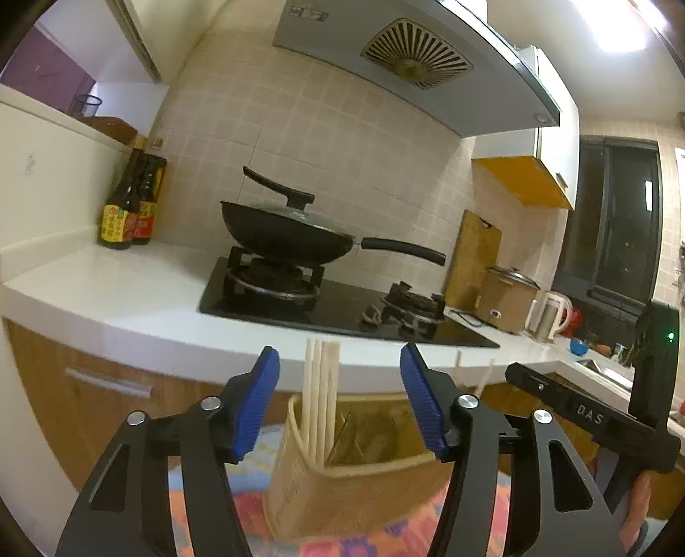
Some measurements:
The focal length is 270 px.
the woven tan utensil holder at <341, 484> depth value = 128 millimetres.
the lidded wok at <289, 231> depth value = 464 millimetres.
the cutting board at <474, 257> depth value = 1155 millimetres.
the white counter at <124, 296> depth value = 285 millimetres.
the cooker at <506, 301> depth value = 905 millimetres.
